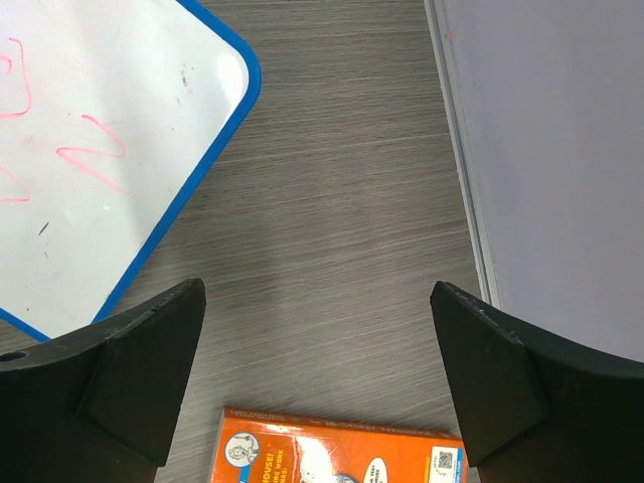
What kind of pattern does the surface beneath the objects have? Streaky wood grain
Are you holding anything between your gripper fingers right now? No, there is nothing gripped between my fingers.
What's the distance to pixel <618, 149> from the camera position in cm? No need to be exact. Tell me briefly. Close to 27 centimetres.
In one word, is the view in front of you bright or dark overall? Bright
From where the camera stands, is pixel <123, 369> or pixel <351, 384> closer? Tell me briefly. Looks like pixel <123, 369>.
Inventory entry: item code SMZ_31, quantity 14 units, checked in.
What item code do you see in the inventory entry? SMZ_31
From the camera, how far is the orange booklet near <342, 447> in cm? No need to be exact. Answer in a sentence. It's roughly 29 centimetres from the lens.
From the camera's point of view, is pixel <296, 141> more than 10 centimetres away? Yep.
